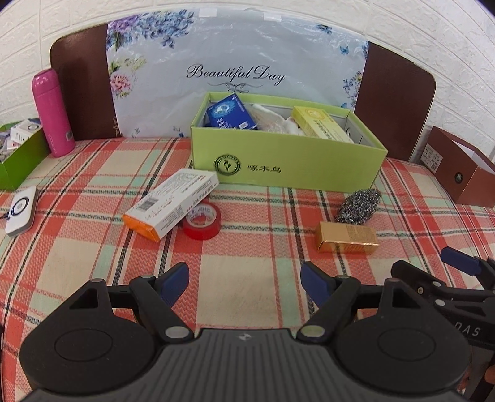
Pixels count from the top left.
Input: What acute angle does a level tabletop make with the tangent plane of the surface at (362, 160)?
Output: approx. 89°
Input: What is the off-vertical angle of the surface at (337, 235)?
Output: approx. 86°
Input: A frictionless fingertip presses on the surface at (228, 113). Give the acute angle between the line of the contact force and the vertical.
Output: approx. 32°
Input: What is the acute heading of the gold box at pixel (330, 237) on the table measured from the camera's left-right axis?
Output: approx. 3°
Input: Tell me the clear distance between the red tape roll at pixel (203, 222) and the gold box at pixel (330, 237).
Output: approx. 11.1 cm
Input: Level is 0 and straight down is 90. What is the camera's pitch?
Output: approx. 44°
